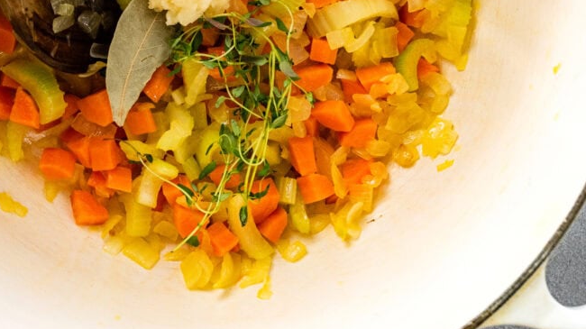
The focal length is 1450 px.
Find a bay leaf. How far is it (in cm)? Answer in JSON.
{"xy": [136, 53], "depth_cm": 46.9}
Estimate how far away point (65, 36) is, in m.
0.472
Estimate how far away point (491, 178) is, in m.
0.472
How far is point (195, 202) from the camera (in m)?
0.479
